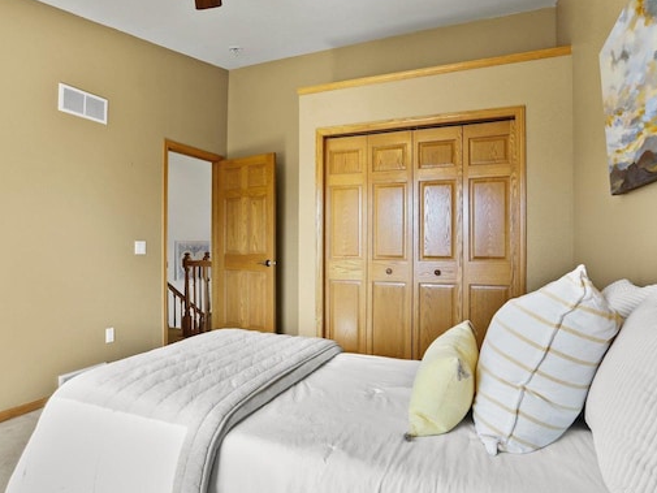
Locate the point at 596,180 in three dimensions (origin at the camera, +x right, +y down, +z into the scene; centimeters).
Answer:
(143, -35, 226)

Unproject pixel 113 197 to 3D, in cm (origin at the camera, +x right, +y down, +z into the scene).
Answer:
(-181, -42, 340)

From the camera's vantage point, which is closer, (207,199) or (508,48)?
(508,48)

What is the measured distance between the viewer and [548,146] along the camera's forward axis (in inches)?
113

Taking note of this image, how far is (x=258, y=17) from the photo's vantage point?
3.44 meters

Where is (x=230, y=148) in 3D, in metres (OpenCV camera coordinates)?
(-1.10, -1.10, 4.60)

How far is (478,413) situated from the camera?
1198 millimetres

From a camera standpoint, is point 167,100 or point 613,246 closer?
point 613,246

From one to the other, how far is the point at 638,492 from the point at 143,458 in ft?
4.07

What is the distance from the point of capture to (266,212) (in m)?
4.12

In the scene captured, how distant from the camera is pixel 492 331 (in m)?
1.28

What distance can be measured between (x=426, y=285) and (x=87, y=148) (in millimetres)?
2881

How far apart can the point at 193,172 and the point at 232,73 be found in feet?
8.00

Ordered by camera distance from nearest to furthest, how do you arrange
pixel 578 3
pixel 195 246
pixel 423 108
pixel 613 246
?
pixel 613 246 → pixel 578 3 → pixel 423 108 → pixel 195 246

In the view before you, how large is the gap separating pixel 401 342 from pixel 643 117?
2.28 meters

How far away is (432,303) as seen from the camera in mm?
3245

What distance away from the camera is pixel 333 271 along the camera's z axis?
3.53 metres

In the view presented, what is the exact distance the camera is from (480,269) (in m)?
3.10

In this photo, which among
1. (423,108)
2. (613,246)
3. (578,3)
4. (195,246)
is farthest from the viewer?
(195,246)

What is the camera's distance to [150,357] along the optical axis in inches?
69.2

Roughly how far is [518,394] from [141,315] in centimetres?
334

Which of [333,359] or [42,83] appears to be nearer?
[333,359]

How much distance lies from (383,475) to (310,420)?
319mm
